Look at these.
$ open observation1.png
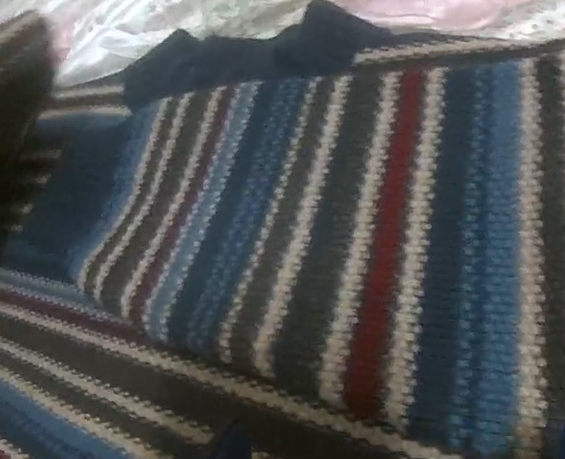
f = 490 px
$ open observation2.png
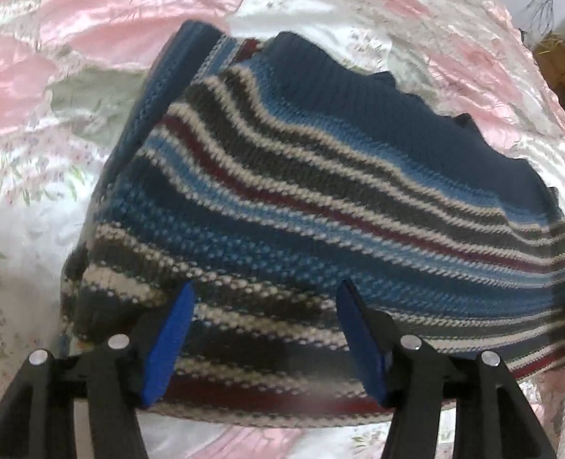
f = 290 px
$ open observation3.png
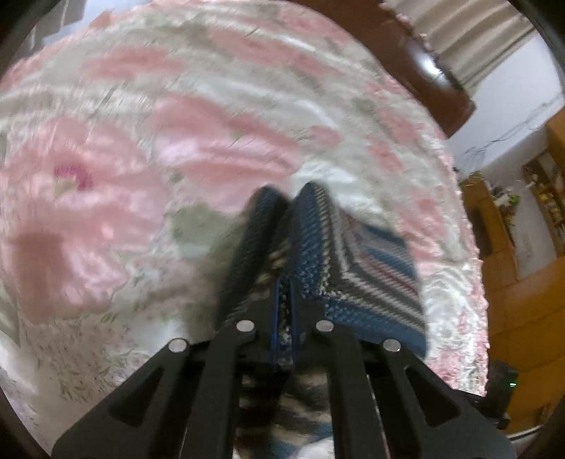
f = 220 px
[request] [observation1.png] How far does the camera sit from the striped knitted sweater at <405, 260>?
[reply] About 17.4 cm.
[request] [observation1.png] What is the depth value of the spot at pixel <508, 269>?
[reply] About 14.9 cm.
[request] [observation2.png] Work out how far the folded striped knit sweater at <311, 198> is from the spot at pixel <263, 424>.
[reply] About 12.1 cm.
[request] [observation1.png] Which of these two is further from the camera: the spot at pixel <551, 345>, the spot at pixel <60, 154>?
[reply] The spot at pixel <60, 154>.
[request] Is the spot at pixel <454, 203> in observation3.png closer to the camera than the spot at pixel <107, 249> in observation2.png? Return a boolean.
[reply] False
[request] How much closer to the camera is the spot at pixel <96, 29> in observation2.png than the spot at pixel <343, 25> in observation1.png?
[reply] 10.2 cm.
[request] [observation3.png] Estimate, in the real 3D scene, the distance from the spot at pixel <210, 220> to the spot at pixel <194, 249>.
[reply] About 3.4 cm.
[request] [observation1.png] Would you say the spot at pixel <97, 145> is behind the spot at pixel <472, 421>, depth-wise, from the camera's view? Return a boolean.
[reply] True
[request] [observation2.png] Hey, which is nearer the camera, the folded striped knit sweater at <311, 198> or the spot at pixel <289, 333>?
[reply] The spot at pixel <289, 333>.
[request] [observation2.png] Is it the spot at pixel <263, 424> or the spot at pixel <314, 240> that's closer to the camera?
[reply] The spot at pixel <263, 424>.
